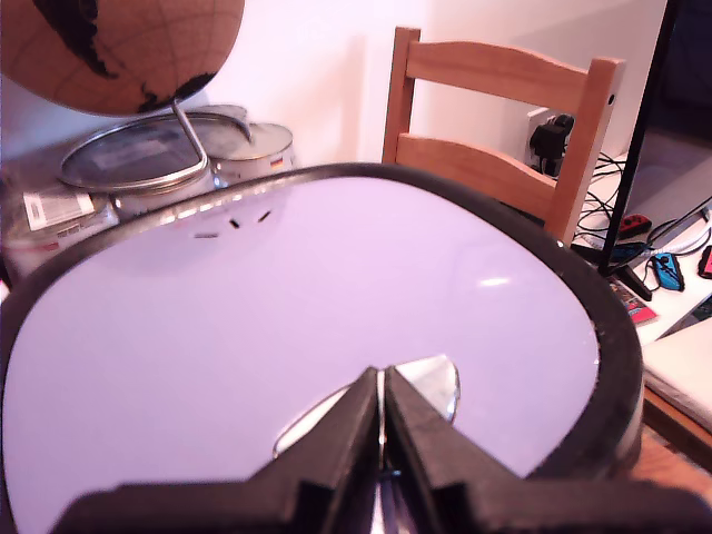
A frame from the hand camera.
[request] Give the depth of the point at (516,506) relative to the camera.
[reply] The point at (516,506) is at a depth of 2.1 inches.
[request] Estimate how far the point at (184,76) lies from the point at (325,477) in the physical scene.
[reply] The point at (184,76) lies at a distance from the point at (325,477) of about 17.9 inches.
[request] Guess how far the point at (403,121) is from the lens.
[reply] The depth of the point at (403,121) is 31.4 inches.
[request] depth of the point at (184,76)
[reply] From where the picture was taken, the point at (184,76) is about 18.0 inches away.
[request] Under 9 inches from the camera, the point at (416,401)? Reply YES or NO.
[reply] YES.
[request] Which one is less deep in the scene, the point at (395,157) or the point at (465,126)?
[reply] For the point at (395,157) versus the point at (465,126), closer to the camera is the point at (395,157).
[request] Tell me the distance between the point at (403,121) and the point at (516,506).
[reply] The straight-line distance between the point at (403,121) and the point at (516,506) is 31.0 inches.
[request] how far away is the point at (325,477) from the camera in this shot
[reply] The distance from the camera to the point at (325,477) is 3.1 inches.
